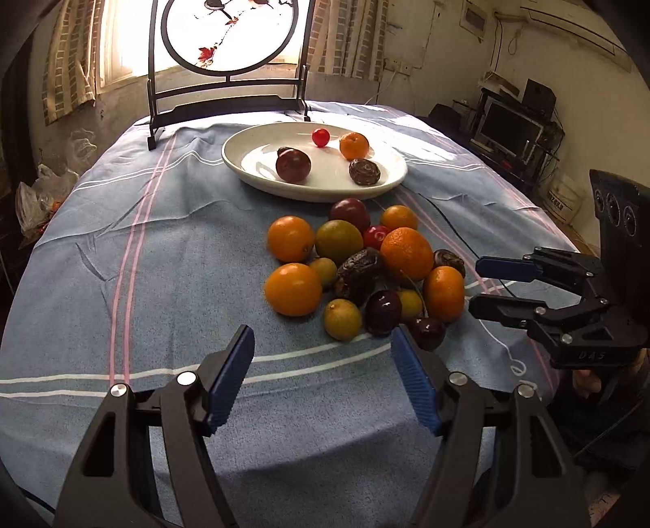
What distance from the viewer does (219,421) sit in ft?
0.22

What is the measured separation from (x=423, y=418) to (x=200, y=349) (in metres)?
0.14

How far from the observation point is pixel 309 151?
370mm

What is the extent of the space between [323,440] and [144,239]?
0.24 m

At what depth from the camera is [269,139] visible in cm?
36.8

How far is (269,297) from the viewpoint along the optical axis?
0.16 meters

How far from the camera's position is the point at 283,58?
888 mm

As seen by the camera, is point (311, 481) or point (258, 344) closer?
point (311, 481)

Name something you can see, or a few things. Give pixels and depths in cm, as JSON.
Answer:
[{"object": "blue striped tablecloth", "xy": [142, 264], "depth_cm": 18.3}, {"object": "wrinkled brown fruit", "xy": [365, 172], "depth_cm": 29.6}, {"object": "black-framed round screen", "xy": [228, 61], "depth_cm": 37.0}, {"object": "white plate", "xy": [260, 179], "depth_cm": 23.5}, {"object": "red cherry tomato", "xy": [320, 137], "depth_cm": 37.7}, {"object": "dark plum", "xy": [293, 165], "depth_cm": 26.9}]

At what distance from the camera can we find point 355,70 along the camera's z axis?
0.91m

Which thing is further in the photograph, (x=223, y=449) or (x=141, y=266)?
(x=141, y=266)

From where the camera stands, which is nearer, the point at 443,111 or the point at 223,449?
the point at 223,449

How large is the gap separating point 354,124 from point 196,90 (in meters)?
0.40

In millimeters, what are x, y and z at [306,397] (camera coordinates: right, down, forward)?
(-9, 77, 132)

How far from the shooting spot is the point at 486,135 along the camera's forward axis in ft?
4.15

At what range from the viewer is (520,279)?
0.518 ft

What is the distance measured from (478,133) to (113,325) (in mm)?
1979

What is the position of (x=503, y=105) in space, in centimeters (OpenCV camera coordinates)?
(118.5, -105.7, 104.9)
